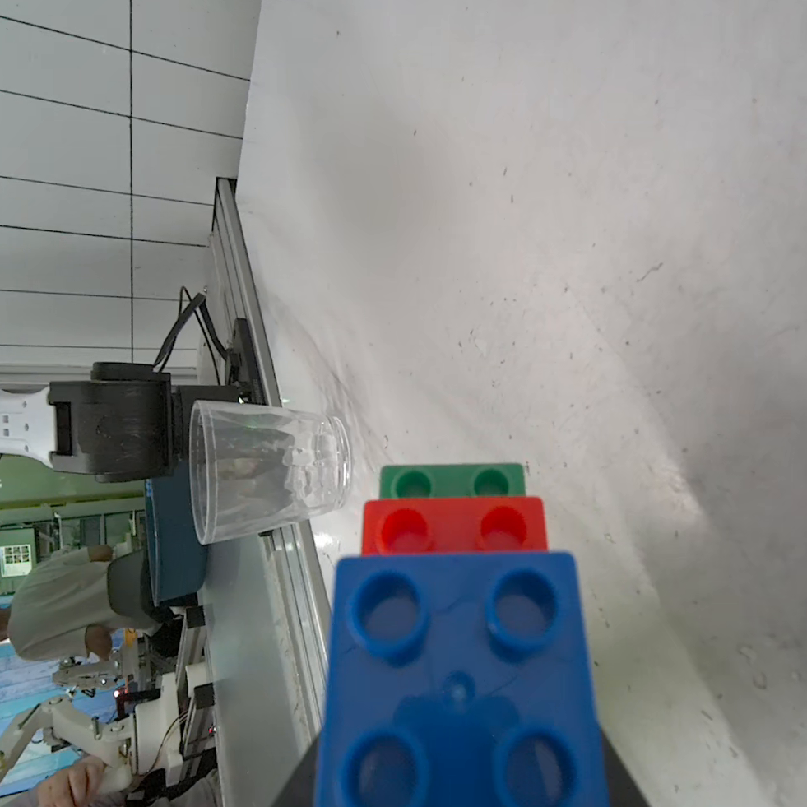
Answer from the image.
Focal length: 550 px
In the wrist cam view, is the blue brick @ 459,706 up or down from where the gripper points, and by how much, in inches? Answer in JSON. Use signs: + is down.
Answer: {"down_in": -1.2}
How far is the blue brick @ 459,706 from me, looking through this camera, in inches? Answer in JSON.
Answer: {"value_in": 2.6}
